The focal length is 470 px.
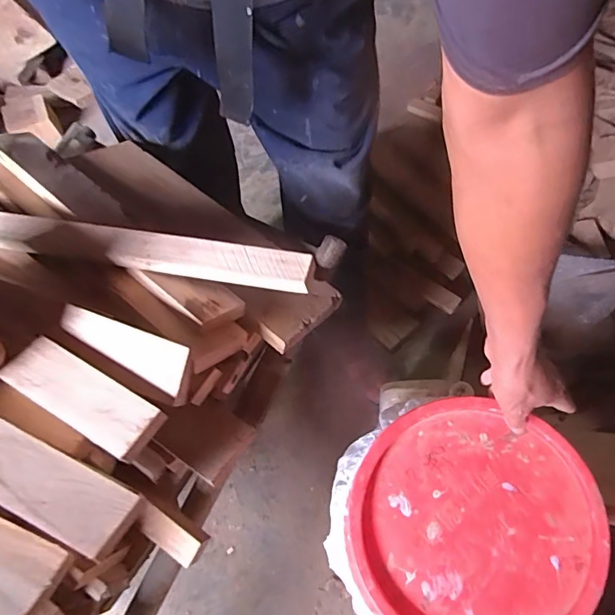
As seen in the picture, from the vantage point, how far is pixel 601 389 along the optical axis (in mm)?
848

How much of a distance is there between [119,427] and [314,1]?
0.43 metres

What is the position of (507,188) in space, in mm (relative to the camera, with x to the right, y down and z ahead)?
(135, -78, 310)

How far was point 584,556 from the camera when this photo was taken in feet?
1.55

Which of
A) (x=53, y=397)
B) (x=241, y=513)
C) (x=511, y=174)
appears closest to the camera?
(x=511, y=174)

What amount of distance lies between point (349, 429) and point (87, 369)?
626 mm

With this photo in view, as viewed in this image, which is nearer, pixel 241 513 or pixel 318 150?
pixel 318 150

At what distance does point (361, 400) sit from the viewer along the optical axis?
38.50 inches

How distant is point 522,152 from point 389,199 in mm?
910

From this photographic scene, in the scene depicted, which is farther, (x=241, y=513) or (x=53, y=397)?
(x=241, y=513)

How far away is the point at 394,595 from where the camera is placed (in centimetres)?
48.5

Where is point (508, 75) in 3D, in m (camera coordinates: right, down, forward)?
(0.104, -0.117, 0.241)

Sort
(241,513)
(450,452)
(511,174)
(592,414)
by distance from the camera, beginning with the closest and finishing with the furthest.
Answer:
(511,174), (450,452), (592,414), (241,513)

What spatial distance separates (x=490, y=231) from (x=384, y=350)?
699 millimetres

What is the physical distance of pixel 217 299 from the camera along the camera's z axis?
1.609 feet

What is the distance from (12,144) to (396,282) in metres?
0.71

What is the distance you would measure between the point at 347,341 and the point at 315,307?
0.52 m

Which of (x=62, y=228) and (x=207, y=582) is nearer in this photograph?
(x=62, y=228)

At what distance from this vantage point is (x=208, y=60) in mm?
516

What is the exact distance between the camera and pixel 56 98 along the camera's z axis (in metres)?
1.54

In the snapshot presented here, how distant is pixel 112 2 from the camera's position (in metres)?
0.40

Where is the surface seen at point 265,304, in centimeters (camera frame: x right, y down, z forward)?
(-4.2, 0.0, 50.7)

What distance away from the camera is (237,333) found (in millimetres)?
490
